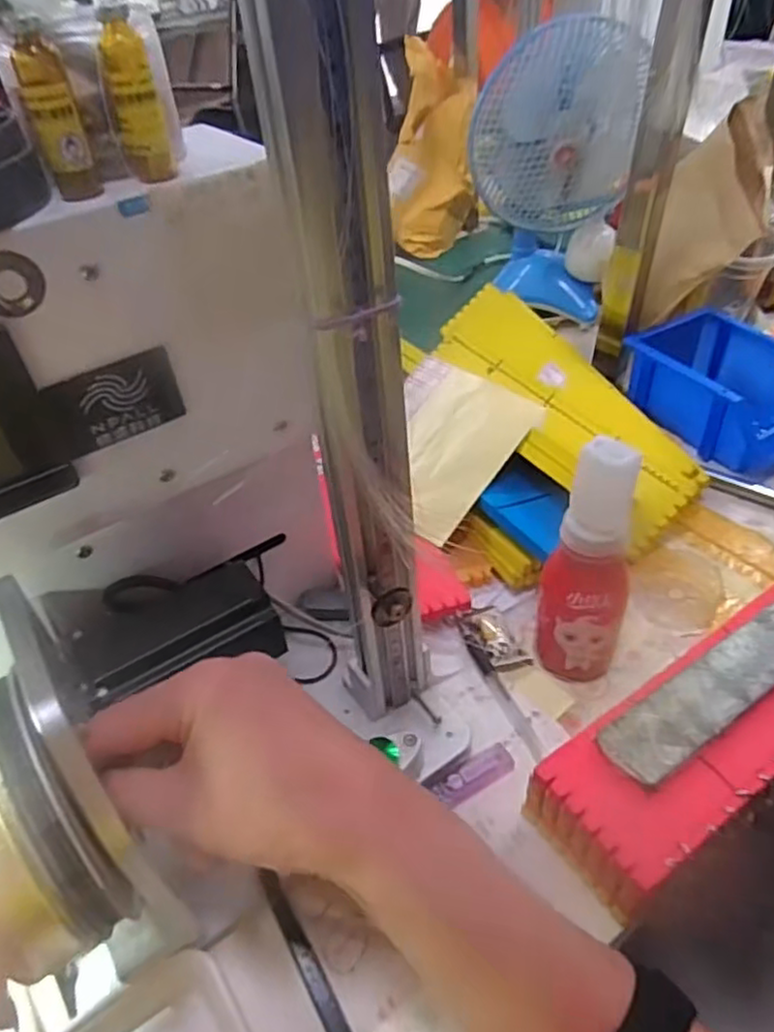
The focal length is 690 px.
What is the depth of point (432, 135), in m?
1.046
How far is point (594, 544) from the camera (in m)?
0.428
